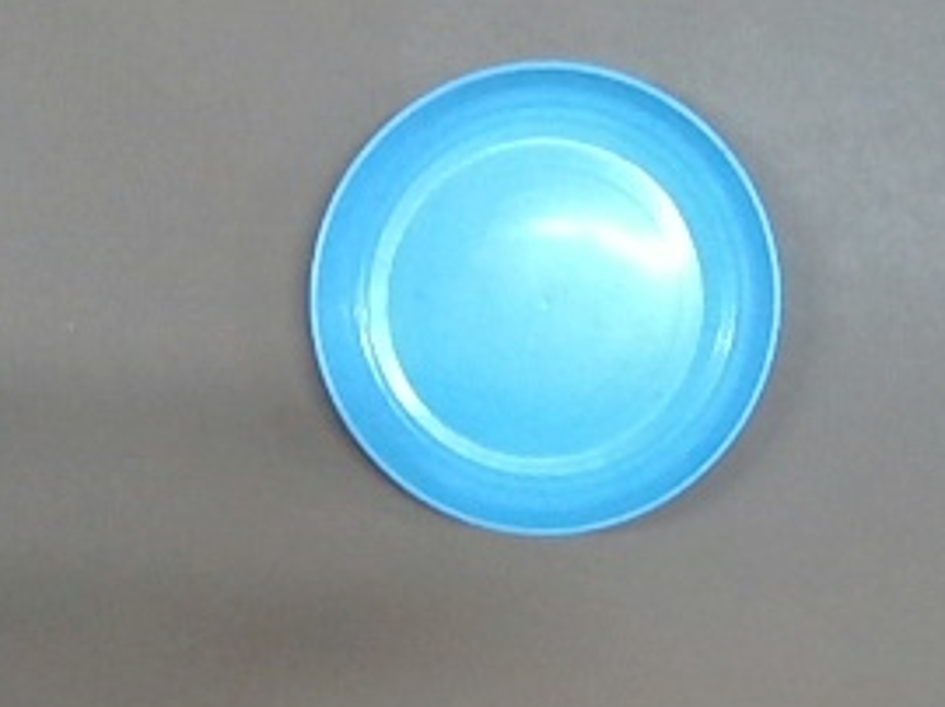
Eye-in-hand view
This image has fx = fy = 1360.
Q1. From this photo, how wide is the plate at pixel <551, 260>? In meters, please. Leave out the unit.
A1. 0.197

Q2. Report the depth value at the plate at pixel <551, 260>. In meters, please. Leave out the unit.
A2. 0.582

